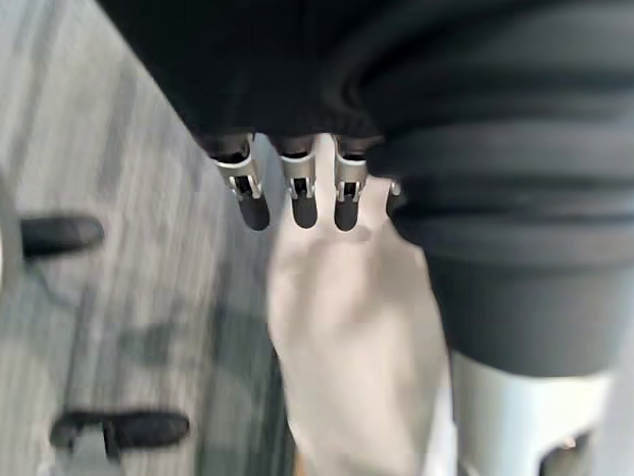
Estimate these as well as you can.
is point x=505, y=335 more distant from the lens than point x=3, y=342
no
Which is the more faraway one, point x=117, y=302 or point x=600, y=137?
point x=117, y=302
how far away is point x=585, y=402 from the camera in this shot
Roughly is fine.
roughly 8 centimeters
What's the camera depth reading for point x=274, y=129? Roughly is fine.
roughly 8 centimeters
